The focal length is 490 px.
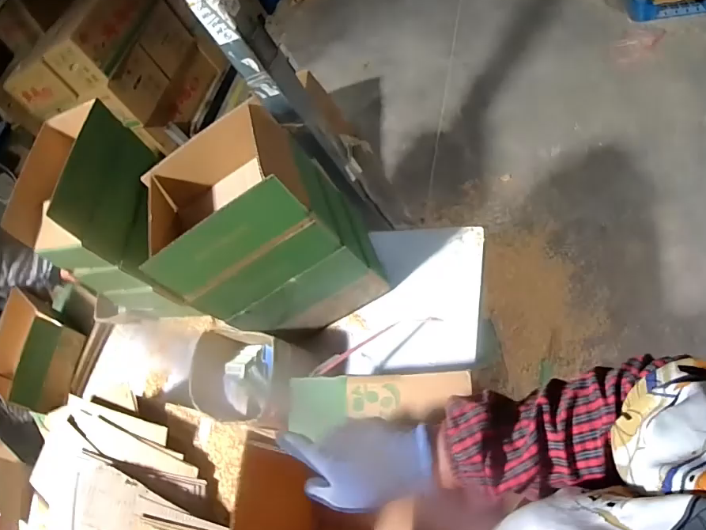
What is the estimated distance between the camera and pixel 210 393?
82.1 cm

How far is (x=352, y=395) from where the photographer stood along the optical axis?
25.96 inches

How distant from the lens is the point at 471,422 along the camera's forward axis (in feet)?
1.172

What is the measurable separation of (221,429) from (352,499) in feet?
1.736

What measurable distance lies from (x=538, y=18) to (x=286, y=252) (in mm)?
1940

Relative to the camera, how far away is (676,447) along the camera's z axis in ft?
0.682

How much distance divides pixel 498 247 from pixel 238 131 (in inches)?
45.49

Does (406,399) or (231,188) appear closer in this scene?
(406,399)

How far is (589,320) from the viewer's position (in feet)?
4.554

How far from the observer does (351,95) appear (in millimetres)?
2232

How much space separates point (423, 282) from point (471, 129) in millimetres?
1225

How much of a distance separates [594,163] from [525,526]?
5.140ft

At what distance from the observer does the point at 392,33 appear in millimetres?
2295

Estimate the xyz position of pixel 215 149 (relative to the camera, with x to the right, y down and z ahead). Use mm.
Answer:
(-221, -171, 725)

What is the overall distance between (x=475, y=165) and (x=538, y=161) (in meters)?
0.253

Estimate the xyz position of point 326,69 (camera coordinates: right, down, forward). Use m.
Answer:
(-0.168, -0.968, 2.315)

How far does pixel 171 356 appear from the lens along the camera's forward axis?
103.6cm

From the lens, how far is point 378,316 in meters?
0.857

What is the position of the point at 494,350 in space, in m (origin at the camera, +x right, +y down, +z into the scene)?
(0.300, 0.189, 1.008)
